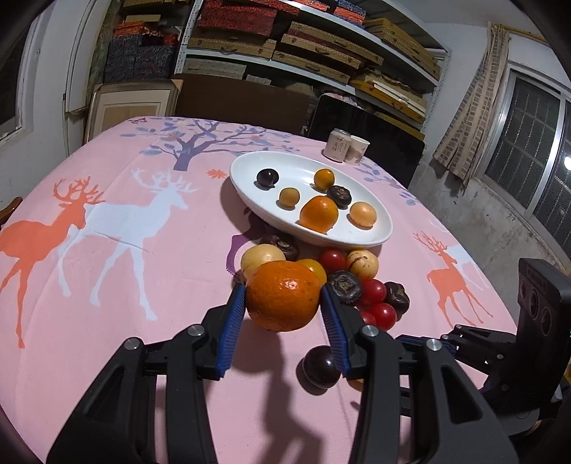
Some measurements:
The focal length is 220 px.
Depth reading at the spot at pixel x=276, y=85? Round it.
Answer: About 4 feet
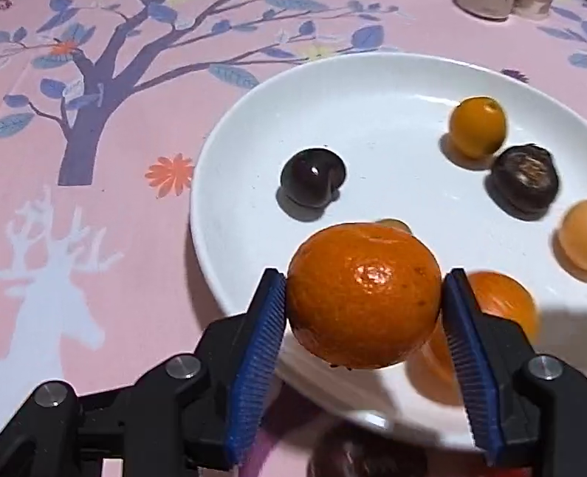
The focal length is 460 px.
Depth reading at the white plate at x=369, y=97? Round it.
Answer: About 1 foot
